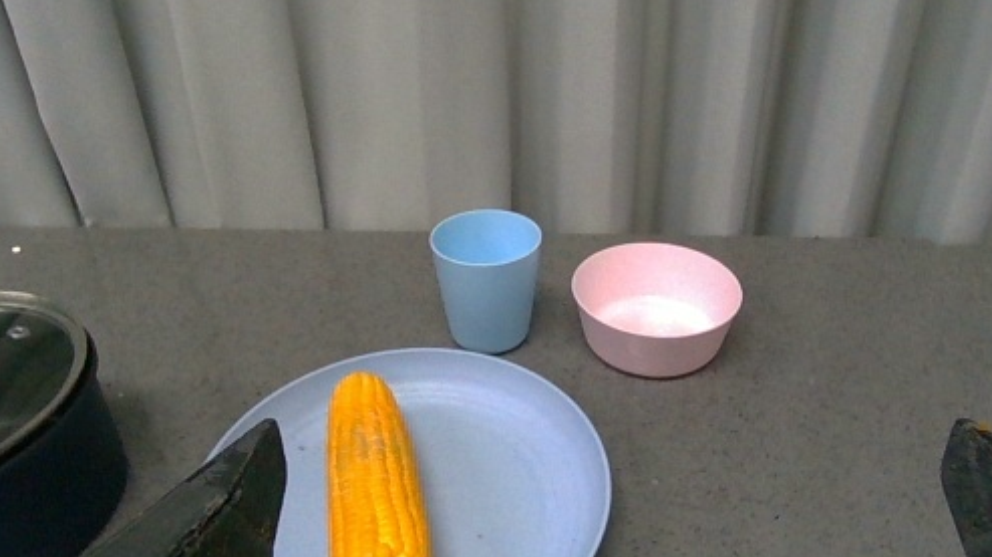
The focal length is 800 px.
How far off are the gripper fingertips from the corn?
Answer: My estimate: 30.5 cm.
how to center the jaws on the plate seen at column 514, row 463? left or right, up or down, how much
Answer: Go 1.8 cm left and 27.0 cm down.
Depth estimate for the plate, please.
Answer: Looks like 47.3 cm.
